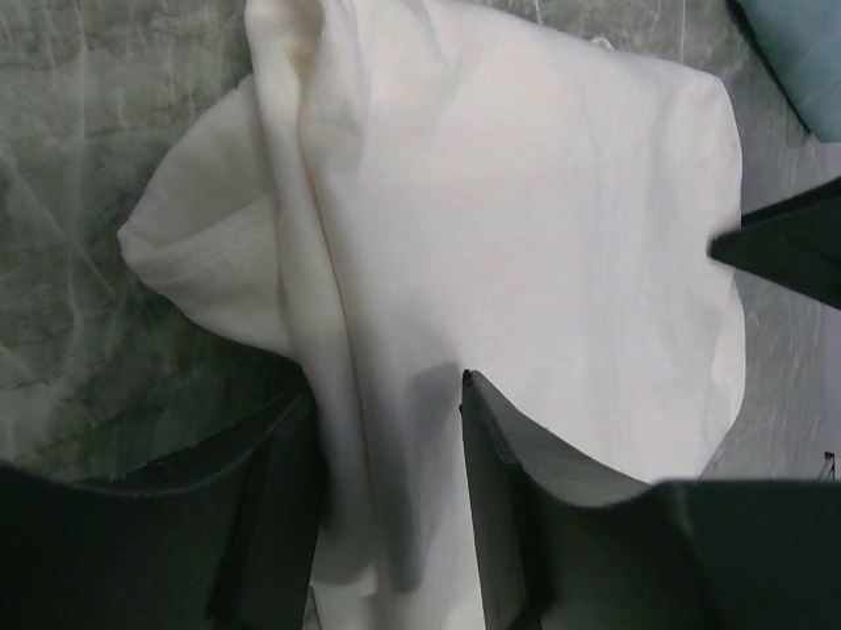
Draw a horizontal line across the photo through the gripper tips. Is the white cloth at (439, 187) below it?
no
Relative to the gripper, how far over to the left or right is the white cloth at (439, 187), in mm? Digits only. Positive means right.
+11
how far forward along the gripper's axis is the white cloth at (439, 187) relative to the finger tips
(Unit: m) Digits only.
0.042
